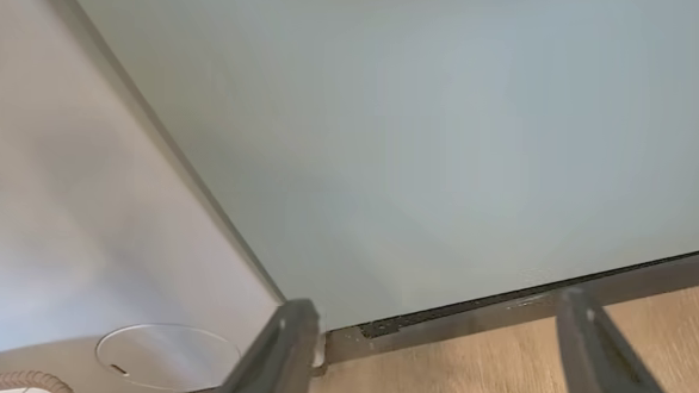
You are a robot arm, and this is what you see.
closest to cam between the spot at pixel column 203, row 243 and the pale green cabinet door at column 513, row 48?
the pale green cabinet door at column 513, row 48

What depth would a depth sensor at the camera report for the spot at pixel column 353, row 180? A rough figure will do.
35 cm

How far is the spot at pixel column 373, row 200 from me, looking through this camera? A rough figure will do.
37 cm

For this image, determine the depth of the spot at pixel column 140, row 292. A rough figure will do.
43 cm

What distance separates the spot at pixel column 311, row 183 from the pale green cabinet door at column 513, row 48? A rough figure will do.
14 cm

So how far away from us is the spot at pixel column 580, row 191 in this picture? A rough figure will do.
36 cm

